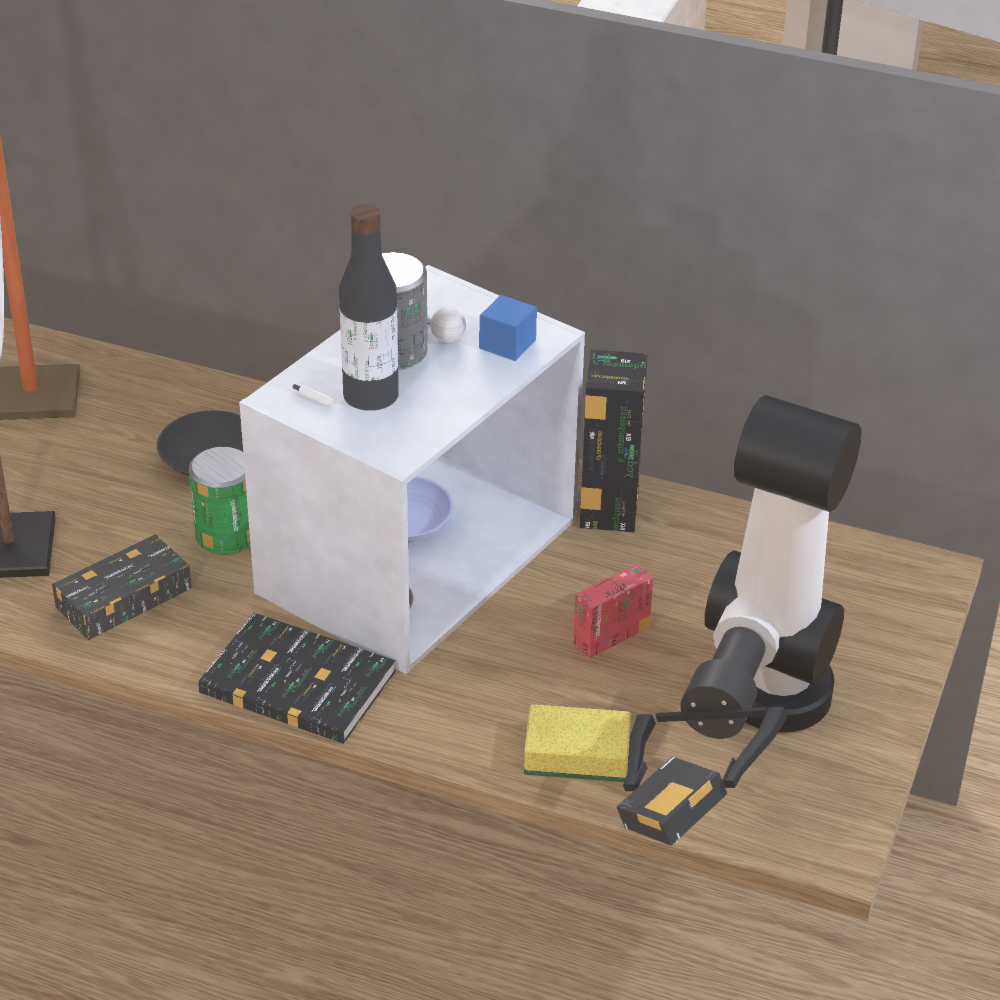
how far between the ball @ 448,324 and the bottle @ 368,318 That's roughly 0.17 m.
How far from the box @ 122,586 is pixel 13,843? They're about 0.87 m apart.
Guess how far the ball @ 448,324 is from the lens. I'd estimate 2.46 m.
